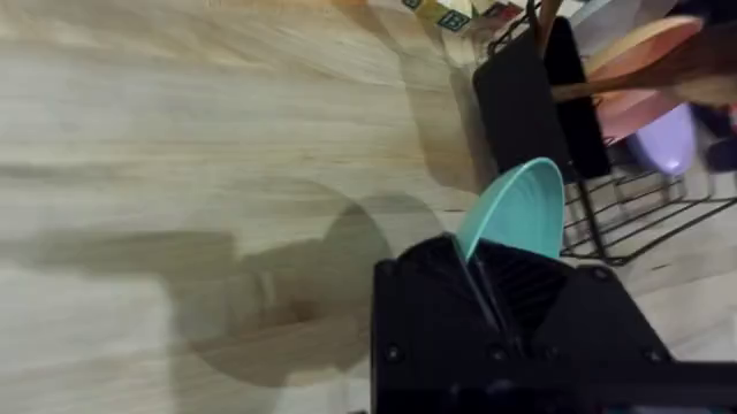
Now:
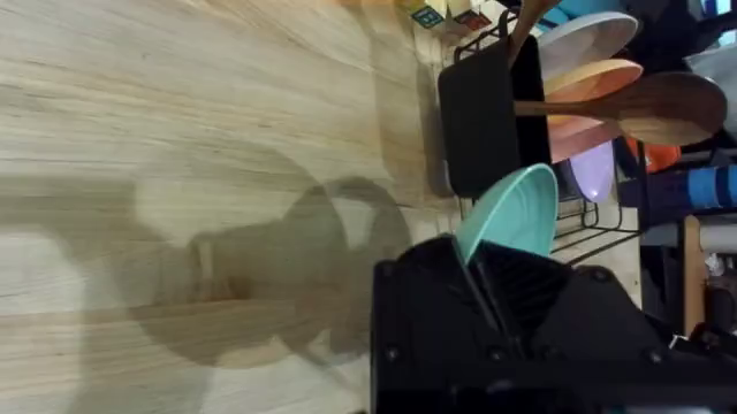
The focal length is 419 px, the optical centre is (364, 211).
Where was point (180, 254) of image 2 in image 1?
[243, 285]
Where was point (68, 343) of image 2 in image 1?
[159, 375]
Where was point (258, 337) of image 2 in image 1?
[326, 355]
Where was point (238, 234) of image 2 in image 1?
[295, 260]
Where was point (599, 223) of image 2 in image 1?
[687, 195]
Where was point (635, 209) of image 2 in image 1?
[729, 174]
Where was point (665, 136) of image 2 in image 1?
[730, 93]
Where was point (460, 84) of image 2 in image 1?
[494, 81]
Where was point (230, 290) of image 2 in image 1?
[294, 314]
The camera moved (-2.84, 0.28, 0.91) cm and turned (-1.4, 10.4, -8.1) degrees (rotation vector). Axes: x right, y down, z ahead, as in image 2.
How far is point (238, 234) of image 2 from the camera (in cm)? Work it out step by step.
In image 1: (295, 260)
Lens distortion: small
Corrected for the turn = (295, 260) rotated by (1.4, -10.4, 8.1) degrees = (208, 236)
Shift in x = 208 − 238 = -30 px
Pixels from centre = 208 − 364 = -156 px
Depth = (focal length × move right − pixels from centre × move ahead) / shift = (419 × (-2.84) − (-156) × 0.91) / (-30) = (-1189.96 − (-141.96)) / (-30) = -1048 / (-30) = 34.9 cm
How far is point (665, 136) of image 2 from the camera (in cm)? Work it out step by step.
In image 1: (730, 93)
Lens distortion: small
Corrected for the turn = (730, 93) rotated by (1.4, -10.4, 8.1) degrees = (626, 139)
Shift in x = 626 − 665 = -39 px
Pixels from centre = 626 − 364 = 262 px
Depth = (focal length × move right − pixels from centre × move ahead) / shift = (419 × (-2.84) − 262 × 0.91) / (-39) = (-1189.96 − 238.42) / (-39) = -1428.38 / (-39) = 36.6 cm
